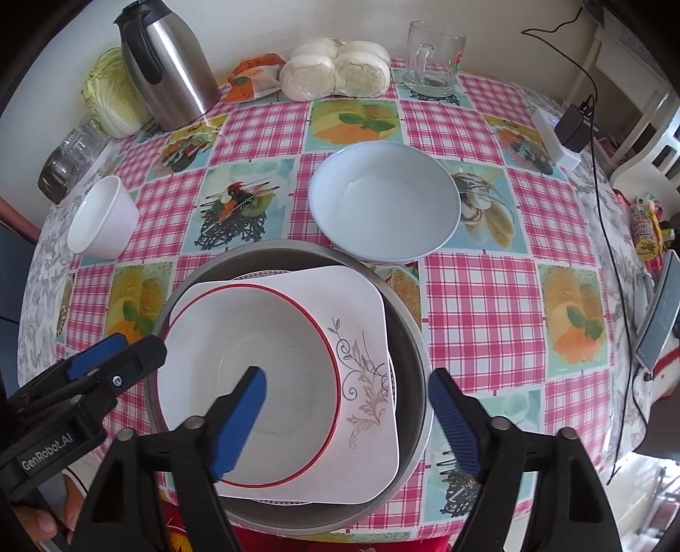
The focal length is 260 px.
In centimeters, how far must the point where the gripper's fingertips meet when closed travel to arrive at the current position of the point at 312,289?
7.5

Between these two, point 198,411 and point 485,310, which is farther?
point 485,310

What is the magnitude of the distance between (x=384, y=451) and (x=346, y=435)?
1.25 inches

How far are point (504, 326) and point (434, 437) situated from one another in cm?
11.5

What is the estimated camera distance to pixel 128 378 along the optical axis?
3.62 inches

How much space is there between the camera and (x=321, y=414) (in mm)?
178

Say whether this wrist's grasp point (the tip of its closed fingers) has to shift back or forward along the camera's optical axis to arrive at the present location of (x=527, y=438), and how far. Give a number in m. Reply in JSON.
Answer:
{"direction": "back", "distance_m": 0.069}

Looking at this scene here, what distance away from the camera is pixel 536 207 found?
232 mm

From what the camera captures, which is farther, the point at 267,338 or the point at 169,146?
the point at 169,146

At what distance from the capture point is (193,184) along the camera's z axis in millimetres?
262

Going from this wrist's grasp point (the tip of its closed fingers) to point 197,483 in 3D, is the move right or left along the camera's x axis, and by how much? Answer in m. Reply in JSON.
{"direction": "left", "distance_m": 0.039}

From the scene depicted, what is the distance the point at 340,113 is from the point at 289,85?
0.276 feet

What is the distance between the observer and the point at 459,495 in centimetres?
16.4

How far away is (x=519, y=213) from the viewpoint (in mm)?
230

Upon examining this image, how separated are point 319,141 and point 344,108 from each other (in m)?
0.07

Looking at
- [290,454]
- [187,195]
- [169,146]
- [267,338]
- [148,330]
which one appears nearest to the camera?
[290,454]

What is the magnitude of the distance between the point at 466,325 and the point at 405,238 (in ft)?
0.29

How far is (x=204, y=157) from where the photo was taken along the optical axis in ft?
0.90

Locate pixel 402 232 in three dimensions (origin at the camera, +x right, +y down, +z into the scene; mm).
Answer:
(46, -53, 199)

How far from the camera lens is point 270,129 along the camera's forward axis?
0.28 metres

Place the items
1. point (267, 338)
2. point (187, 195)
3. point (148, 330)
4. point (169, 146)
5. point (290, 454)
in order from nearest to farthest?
point (290, 454), point (267, 338), point (148, 330), point (187, 195), point (169, 146)

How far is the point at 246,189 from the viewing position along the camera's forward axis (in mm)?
253

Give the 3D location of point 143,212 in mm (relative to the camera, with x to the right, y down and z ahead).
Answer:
(-271, -118, 260)

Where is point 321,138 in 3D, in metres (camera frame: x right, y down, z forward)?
(-0.028, -0.191, 0.267)

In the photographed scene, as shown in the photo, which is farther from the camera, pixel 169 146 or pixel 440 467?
pixel 169 146

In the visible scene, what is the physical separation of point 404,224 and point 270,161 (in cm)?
17.8

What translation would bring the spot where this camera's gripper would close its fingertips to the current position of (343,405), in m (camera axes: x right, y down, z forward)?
(-0.002, 0.041, 0.050)
